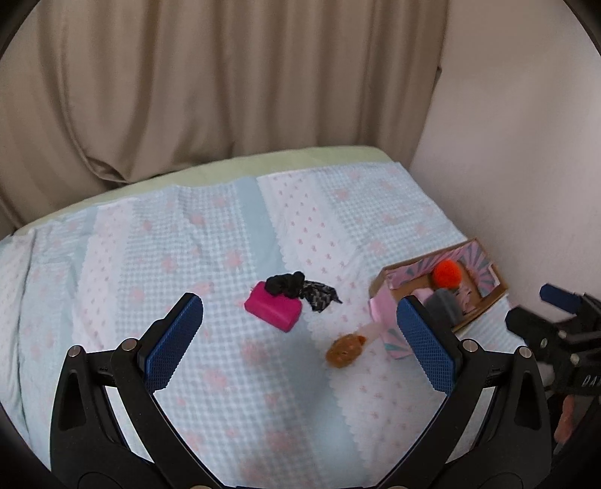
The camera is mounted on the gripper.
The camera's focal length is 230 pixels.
* **viewer distance to point x=378, y=379:** 362mm
* **estimated depth of point x=321, y=180:** 705mm
* **front-most of point x=343, y=95, point x=328, y=267:** Point x=328, y=267
* **measured distance point x=321, y=180 to point x=297, y=253:** 279mm
